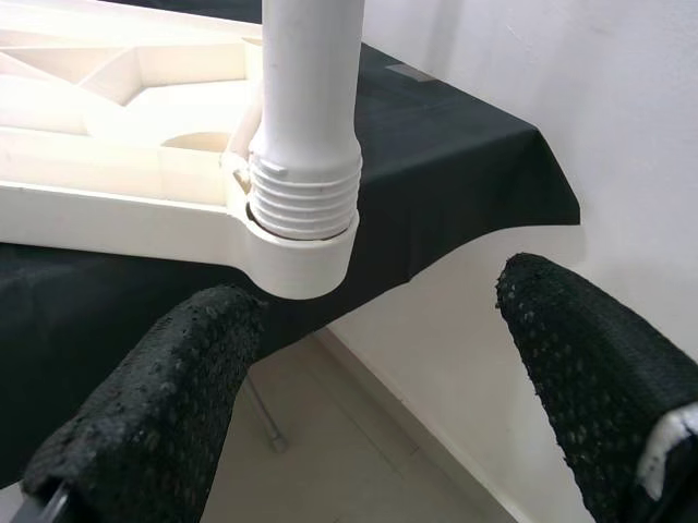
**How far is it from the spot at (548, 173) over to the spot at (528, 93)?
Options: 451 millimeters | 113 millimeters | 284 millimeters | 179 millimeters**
113 millimeters

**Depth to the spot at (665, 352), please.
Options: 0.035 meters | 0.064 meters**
0.064 meters

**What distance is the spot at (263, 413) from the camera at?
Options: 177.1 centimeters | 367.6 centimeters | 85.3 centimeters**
85.3 centimeters

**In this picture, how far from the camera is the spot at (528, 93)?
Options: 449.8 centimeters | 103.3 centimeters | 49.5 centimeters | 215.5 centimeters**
49.5 centimeters

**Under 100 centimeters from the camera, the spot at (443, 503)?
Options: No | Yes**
Yes

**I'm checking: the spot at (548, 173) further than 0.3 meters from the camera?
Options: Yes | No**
Yes

